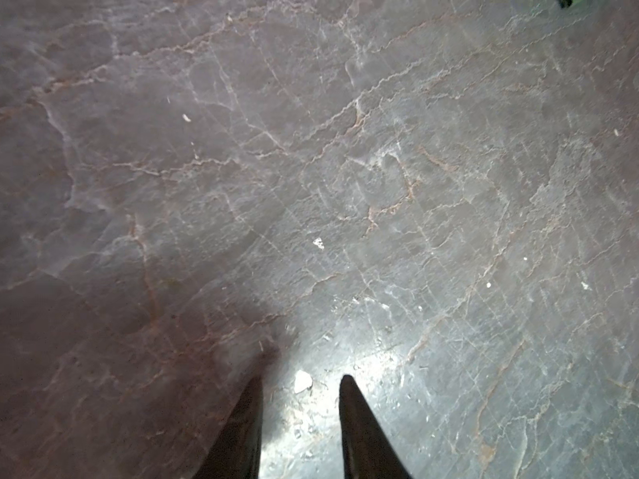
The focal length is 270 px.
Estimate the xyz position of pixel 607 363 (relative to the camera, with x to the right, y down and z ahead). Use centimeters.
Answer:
(20.5, 8.3, 20.8)

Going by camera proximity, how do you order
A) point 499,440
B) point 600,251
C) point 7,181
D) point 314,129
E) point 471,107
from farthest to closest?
point 600,251, point 471,107, point 499,440, point 314,129, point 7,181

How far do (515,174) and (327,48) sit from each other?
0.15m

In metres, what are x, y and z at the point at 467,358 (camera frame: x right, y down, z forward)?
(0.084, 0.064, 0.161)

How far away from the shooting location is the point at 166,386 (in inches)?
4.02

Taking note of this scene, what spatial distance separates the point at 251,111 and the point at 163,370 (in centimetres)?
11.3

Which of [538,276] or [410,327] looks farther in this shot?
[538,276]

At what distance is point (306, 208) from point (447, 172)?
96 mm

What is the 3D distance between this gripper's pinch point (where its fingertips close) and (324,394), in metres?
0.04

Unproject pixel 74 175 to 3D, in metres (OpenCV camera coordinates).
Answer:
(-0.095, -0.023, 0.098)

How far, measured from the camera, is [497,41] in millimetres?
204

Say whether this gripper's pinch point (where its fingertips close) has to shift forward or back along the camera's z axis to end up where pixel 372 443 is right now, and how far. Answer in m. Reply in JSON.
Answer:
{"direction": "back", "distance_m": 0.028}

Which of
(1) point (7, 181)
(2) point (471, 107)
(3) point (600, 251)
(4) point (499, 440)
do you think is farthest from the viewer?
(3) point (600, 251)

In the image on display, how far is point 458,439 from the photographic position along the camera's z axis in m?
0.15

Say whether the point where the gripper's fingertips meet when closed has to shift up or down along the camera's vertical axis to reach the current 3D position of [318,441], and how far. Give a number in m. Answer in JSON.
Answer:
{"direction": "down", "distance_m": 0.036}

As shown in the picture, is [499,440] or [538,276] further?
[538,276]

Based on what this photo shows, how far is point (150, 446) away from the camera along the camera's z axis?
0.10 meters

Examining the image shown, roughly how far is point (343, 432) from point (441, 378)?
85 mm

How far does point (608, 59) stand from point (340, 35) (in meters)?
0.27

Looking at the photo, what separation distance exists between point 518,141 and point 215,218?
0.697 feet

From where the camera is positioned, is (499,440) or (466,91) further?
(466,91)

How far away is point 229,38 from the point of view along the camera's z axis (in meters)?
0.13

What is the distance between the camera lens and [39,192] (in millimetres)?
93

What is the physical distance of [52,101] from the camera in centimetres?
9.7

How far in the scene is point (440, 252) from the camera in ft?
0.53

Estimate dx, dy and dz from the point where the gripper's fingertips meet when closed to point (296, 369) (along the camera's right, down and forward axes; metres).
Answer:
(-0.004, 0.005, 0.027)

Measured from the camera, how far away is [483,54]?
0.20 meters
